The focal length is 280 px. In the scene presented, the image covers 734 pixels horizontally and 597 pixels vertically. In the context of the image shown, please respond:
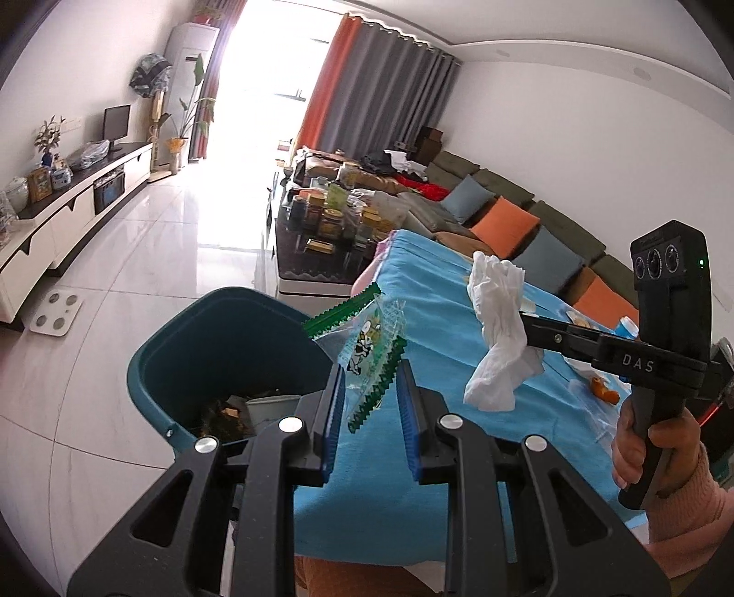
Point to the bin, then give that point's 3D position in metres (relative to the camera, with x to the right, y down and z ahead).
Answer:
(230, 340), at (-0.170, 0.054, 0.310)

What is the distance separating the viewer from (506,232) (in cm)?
178.8

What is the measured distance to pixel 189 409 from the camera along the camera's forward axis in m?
0.272

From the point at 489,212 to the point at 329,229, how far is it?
1.448 metres

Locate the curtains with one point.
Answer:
[363, 87]

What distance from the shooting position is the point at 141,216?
148.2 cm

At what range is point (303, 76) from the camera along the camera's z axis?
2.676 meters

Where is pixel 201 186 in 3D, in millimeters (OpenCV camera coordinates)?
(-1589, -1032, 2170)

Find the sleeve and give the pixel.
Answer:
[688, 510]

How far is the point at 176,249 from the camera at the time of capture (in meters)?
1.367

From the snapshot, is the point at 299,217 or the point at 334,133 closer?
the point at 299,217

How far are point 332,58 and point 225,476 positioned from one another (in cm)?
373.7

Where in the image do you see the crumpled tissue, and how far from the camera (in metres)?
[498,331], 0.155 metres

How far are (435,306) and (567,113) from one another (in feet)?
8.496

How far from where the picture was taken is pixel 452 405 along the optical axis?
0.206m

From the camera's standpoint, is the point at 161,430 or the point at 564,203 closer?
the point at 161,430

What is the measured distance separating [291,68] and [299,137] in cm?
99.0

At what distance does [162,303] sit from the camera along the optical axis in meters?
1.027

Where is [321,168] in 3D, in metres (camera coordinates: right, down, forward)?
(-0.385, -1.010, 2.057)

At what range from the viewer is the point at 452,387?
0.223 meters

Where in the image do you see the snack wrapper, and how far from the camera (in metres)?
(374,356), 0.120 metres

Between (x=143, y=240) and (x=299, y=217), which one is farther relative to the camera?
(x=143, y=240)
